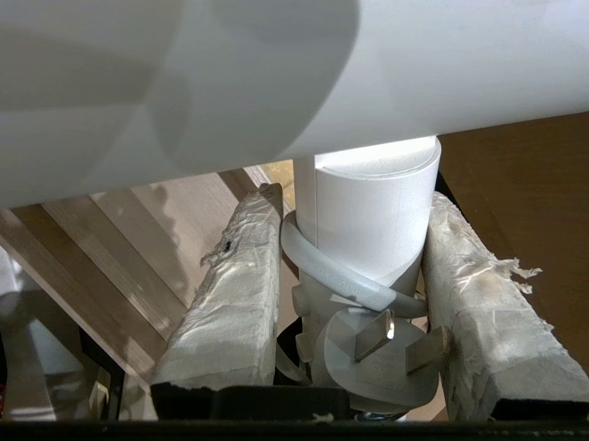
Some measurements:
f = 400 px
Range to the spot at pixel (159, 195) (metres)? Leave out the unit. 0.512
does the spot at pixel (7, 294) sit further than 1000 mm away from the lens No.
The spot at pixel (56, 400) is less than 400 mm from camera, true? No.
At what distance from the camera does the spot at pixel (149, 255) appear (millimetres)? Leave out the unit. 504
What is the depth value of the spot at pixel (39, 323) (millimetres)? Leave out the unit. 515
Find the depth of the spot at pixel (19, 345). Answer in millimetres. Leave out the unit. 507
